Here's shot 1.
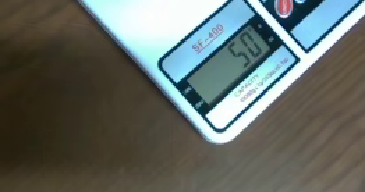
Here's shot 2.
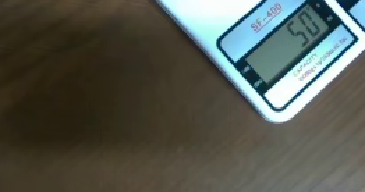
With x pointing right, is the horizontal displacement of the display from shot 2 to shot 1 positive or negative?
Negative.

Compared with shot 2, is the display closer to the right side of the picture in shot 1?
No.

